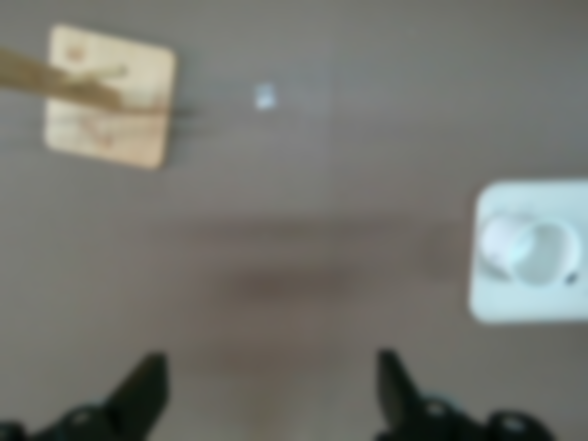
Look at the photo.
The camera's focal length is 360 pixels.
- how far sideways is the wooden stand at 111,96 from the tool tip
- Just about 23.0 centimeters left.
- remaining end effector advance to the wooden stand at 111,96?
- It's 31.0 centimeters.
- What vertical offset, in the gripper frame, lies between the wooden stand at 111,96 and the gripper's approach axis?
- Go 20.1 centimeters up.
